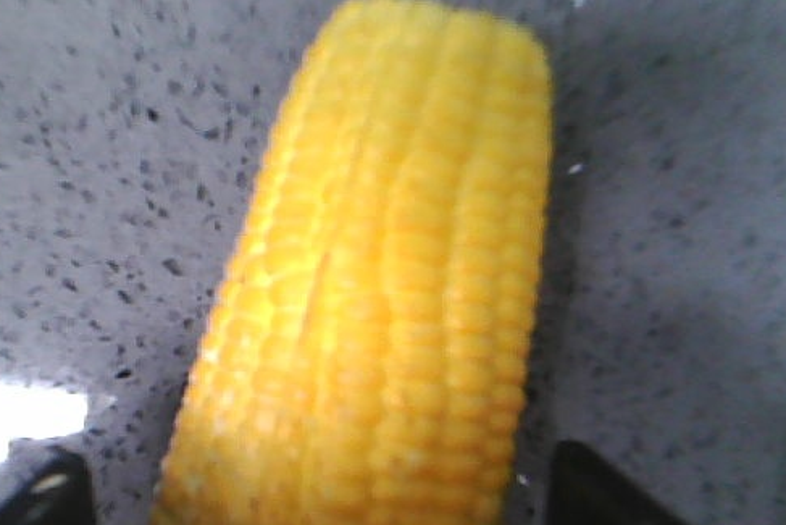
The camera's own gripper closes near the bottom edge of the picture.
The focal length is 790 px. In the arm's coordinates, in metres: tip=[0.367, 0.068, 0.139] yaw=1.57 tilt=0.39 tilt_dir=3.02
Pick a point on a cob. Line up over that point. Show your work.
Cob: pixel (376, 388)
Spot straight below the gripper: (323, 504)
Error right in the picture ≈ 0.006 m
Error up in the picture ≈ 0.019 m
Picture right, in the arm's axes = (cos(yaw), sin(yaw)) = (cos(1.57), sin(1.57)) = (0.001, 1.000)
Picture up, in the arm's axes = (-sin(yaw), cos(yaw)) = (-1.000, 0.001)
Move = error right × picture right + error up × picture up = 0.006 × (0.001, 1.000) + 0.019 × (-1.000, 0.001) = (-0.019, 0.006) m
Target = tip + move = (0.367, 0.068) + (-0.019, 0.006) = (0.348, 0.074) m
Distance to move = √((-0.019)² + 0.006²) = 0.01992 m
Lined up before the move (within 0.02 m)? 0.01992 < 0.02, so yes
